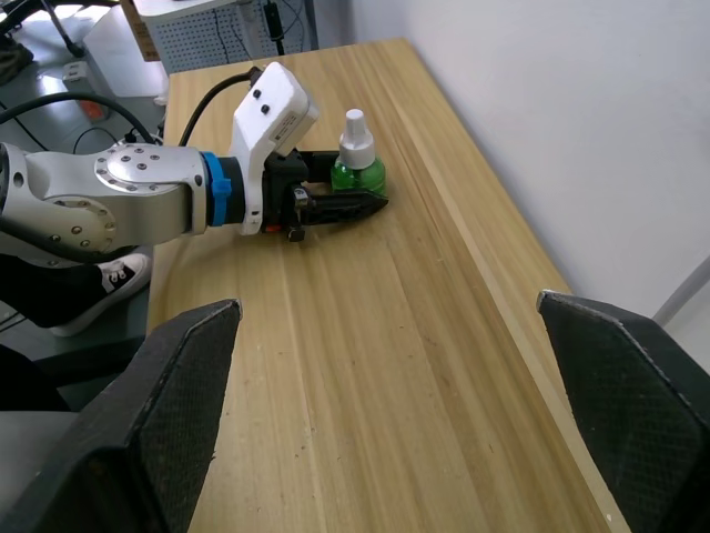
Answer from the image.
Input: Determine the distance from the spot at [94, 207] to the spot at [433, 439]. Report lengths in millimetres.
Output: 247
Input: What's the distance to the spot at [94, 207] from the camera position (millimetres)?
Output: 261
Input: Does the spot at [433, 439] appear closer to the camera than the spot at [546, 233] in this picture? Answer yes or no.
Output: yes
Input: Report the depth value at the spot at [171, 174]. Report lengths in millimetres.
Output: 286
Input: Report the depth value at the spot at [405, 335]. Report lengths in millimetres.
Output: 296
